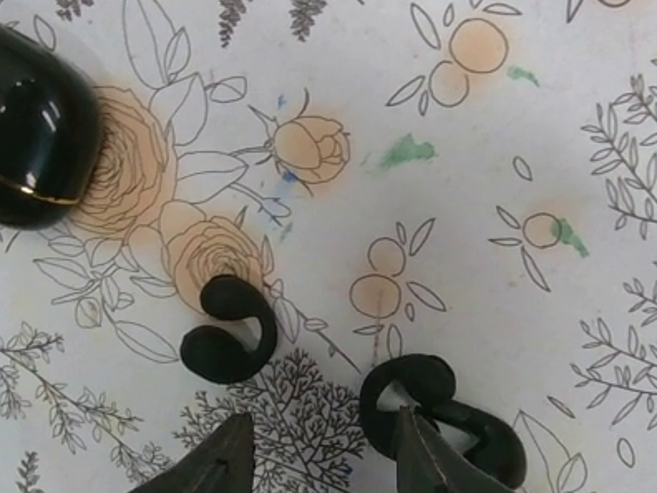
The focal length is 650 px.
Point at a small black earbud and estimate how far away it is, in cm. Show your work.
Position in the image: (214, 354)
Opposite edges: (214, 383), (251, 285)
Size in pixels = √((251 - 214)² + (383 - 285)²) = 105 px
Actual size ≈ 2.7 cm
Distance = focal length × actual size / size in pixels = 650 × 2.7 / 105 = 16.7 cm
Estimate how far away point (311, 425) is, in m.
0.175
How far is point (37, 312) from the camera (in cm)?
18.8
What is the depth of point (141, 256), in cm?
17.6
